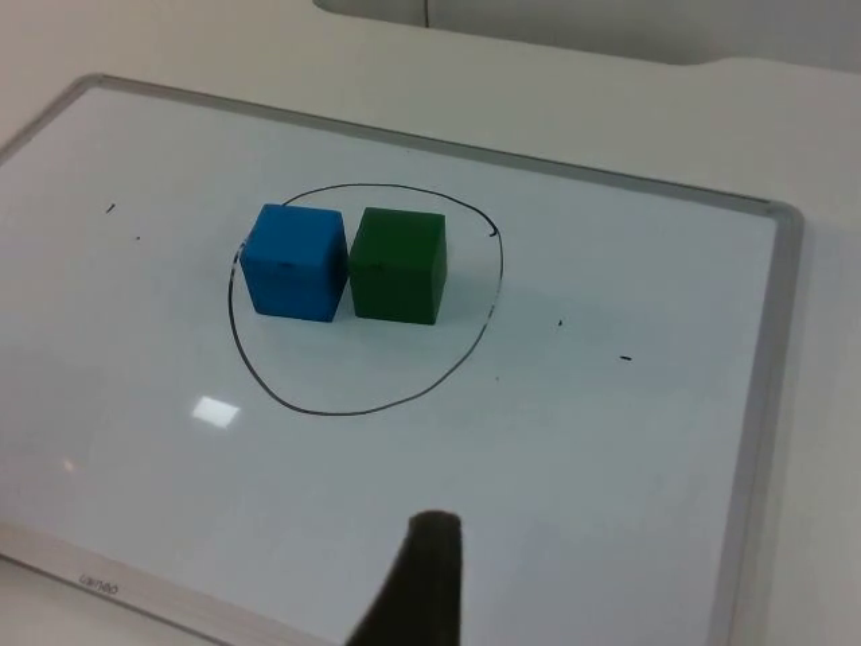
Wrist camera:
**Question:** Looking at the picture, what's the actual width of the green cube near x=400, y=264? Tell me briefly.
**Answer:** Width-wise, the green cube near x=400, y=264 comes in at 6.1 centimeters.

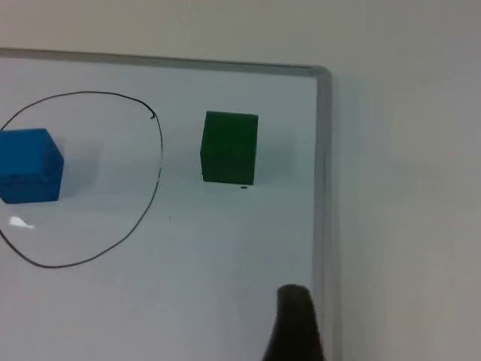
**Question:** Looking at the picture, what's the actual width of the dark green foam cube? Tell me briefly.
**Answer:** Width-wise, the dark green foam cube comes in at 5.1 centimeters.

